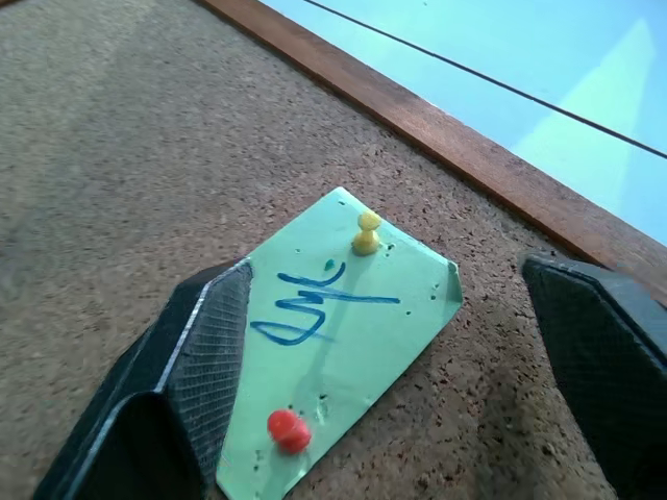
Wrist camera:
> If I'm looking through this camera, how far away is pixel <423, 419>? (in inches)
3.7 in.
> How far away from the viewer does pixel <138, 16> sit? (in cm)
19.7 cm.
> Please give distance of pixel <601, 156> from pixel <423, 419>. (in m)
0.110 m.
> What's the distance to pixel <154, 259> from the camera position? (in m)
0.122 m.
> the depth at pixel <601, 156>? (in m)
0.138 m.
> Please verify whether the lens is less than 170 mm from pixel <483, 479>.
Yes.
